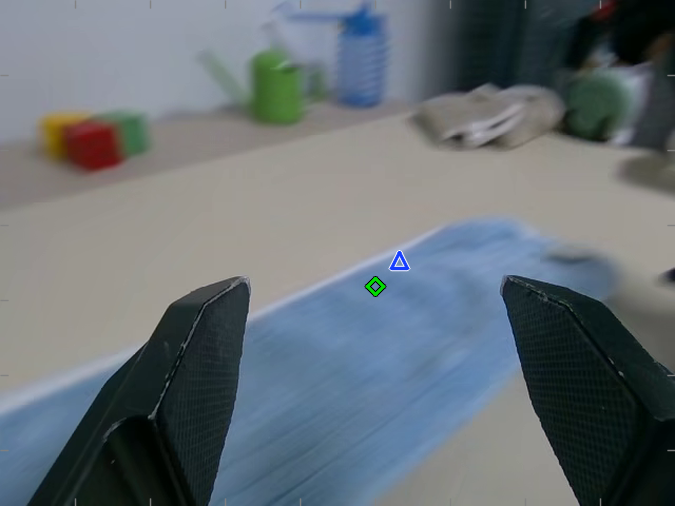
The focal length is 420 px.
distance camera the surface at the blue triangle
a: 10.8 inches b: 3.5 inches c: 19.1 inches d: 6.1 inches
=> a: 10.8 inches
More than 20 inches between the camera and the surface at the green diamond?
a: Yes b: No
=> b: No
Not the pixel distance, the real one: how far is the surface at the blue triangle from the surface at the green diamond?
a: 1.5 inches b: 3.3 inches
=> a: 1.5 inches
